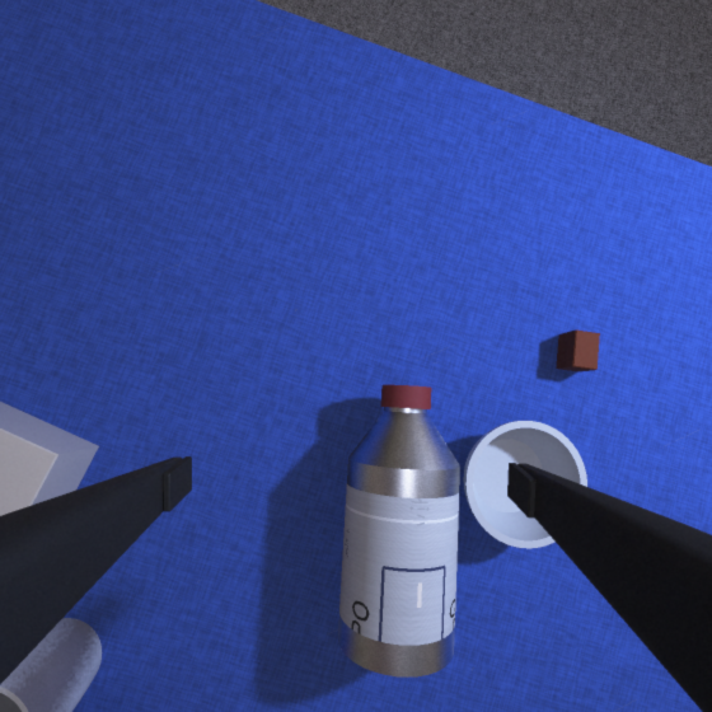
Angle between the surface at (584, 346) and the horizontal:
0 degrees
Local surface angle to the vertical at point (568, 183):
90 degrees
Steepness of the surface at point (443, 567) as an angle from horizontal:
36 degrees
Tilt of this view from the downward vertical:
7 degrees
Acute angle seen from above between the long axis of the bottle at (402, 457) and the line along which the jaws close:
88 degrees
